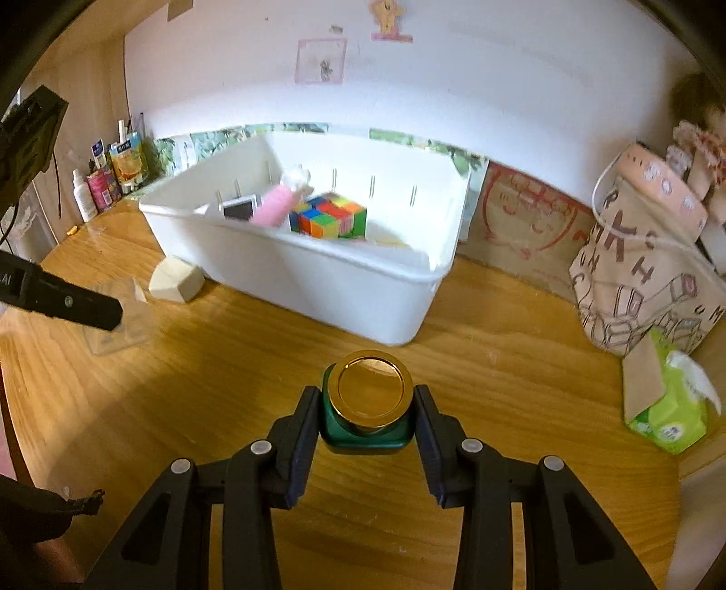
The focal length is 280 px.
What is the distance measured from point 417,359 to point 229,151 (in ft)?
1.176

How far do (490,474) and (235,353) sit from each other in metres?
0.202

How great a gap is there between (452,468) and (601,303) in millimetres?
286

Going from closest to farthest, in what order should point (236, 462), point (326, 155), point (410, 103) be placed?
point (236, 462) < point (410, 103) < point (326, 155)

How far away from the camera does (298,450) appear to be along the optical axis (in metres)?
0.078

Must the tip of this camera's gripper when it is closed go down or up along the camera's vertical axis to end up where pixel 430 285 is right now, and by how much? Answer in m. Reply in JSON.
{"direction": "up", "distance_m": 0.057}

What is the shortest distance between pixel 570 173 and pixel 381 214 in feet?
0.851

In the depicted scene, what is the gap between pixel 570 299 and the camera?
0.921ft

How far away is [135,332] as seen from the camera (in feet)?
0.680

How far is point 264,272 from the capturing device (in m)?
0.205

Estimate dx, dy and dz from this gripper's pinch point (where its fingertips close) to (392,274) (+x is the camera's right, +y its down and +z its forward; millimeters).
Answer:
(12, -62, 25)

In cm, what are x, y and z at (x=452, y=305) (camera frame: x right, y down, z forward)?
(8.1, -1.5, 25.8)

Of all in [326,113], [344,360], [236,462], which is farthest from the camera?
[326,113]

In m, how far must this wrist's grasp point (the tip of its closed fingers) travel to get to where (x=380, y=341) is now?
0.092

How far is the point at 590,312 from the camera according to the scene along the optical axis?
9.76 inches

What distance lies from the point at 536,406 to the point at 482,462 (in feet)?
0.560

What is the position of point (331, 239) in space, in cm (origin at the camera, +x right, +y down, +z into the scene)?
(-3.2, -7.2, 24.1)

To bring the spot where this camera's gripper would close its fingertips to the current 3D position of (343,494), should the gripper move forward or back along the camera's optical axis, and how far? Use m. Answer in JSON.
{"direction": "forward", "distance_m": 0.021}

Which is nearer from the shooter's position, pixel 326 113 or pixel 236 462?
pixel 236 462

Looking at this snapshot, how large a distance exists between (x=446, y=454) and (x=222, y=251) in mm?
217

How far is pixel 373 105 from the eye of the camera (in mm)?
279

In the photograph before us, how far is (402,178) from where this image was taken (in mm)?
338

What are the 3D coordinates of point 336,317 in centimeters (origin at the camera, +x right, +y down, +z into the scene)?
(-2.4, -0.3, 21.5)

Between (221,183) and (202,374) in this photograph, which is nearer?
(202,374)

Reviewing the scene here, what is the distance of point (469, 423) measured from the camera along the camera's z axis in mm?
186

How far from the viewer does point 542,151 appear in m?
0.242

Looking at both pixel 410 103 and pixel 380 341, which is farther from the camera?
pixel 410 103
